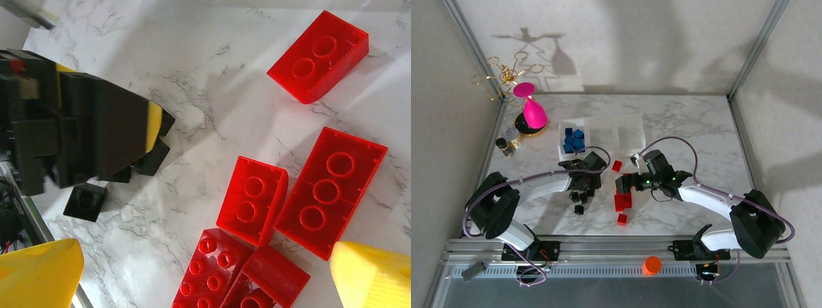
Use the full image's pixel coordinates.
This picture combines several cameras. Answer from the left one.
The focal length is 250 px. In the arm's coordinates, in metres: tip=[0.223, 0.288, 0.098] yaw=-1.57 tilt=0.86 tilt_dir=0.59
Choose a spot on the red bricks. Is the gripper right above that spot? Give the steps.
Red bricks: at (252, 200)
Going straight down, the gripper lands at: (270, 241)
Offset right in the image ≈ -0.009 m
Offset up in the image ≈ 0.023 m
Image right, in the arm's axes = (cos(yaw), sin(yaw)) = (cos(-1.57), sin(-1.57)) = (0.001, -1.000)
Image up, in the arm's axes = (-sin(yaw), cos(yaw)) = (1.000, 0.001)
Move = offset right × image right + offset up × image up = -0.009 × (0.001, -1.000) + 0.023 × (1.000, 0.001) = (0.023, 0.009) m
New position = tip + move = (0.223, 0.288) + (0.023, 0.009) = (0.246, 0.297) m
Distance to move = √(0.023² + 0.009²) = 0.025 m
Lined up (within 0.02 m)? 0.025 ≥ 0.02, so no
